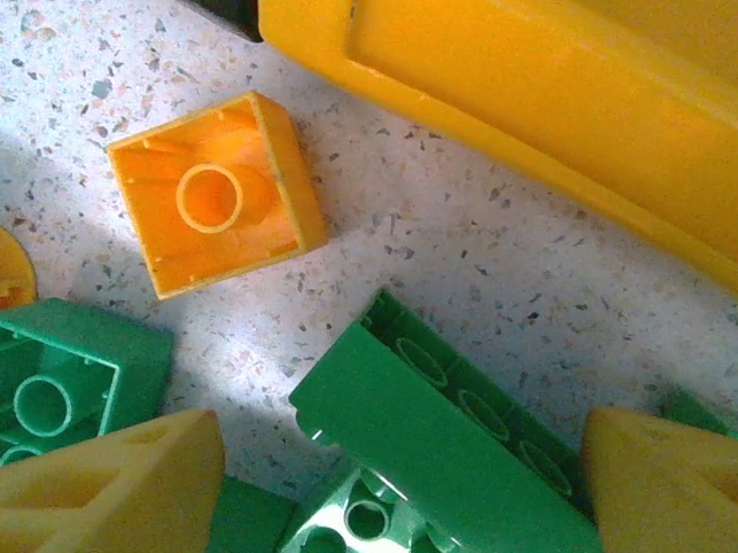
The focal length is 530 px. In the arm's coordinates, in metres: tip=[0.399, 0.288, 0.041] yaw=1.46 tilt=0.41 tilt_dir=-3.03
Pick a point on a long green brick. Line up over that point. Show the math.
Long green brick: at (444, 438)
Where the gripper would land: (400, 435)
Offset right in the image ~ 0.008 m
Offset up in the image ~ 0.003 m
Image right, in the arm's axes = (cos(yaw), sin(yaw)) = (cos(1.46), sin(1.46)) = (0.111, 0.994)
Image up, in the arm's axes = (-sin(yaw), cos(yaw)) = (-0.994, 0.111)
Move = offset right * image right + offset up * image up = 0.008 * (0.111, 0.994) + 0.003 * (-0.994, 0.111) = (-0.002, 0.008) m
New position = tip + move = (0.399, 0.288) + (-0.002, 0.008) = (0.397, 0.296) m
Length of the move = sqrt((-0.002)**2 + 0.008**2) = 0.008 m
Lined up to begin with (within 0.02 m)? 0.008 < 0.02, so yes
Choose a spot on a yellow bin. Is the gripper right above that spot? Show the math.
Yellow bin: at (565, 62)
Where the gripper would land: (400, 435)
Offset right in the image ~ 0.024 m
Offset up in the image ~ 0.059 m
Image right, in the arm's axes = (cos(yaw), sin(yaw)) = (cos(1.46), sin(1.46)) = (0.111, 0.994)
Image up, in the arm's axes = (-sin(yaw), cos(yaw)) = (-0.994, 0.111)
Move = offset right * image right + offset up * image up = 0.024 * (0.111, 0.994) + 0.059 * (-0.994, 0.111) = (-0.056, 0.030) m
New position = tip + move = (0.399, 0.288) + (-0.056, 0.030) = (0.343, 0.318) m
Length of the move = sqrt((-0.056)**2 + 0.030**2) = 0.064 m
Lined up (within 0.02 m)? 0.064 >= 0.02, so no
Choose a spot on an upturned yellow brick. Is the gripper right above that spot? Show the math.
Upturned yellow brick: at (217, 196)
Where the gripper would land: (400, 435)
Offset right in the image ~ -0.039 m
Offset up in the image ~ 0.043 m
Image right, in the arm's axes = (cos(yaw), sin(yaw)) = (cos(1.46), sin(1.46)) = (0.111, 0.994)
Image up, in the arm's axes = (-sin(yaw), cos(yaw)) = (-0.994, 0.111)
Move = offset right * image right + offset up * image up = -0.039 * (0.111, 0.994) + 0.043 * (-0.994, 0.111) = (-0.047, -0.034) m
New position = tip + move = (0.399, 0.288) + (-0.047, -0.034) = (0.352, 0.254) m
Length of the move = sqrt((-0.047)**2 + (-0.034)**2) = 0.058 m
Lined up (within 0.02 m)? 0.058 >= 0.02, so no
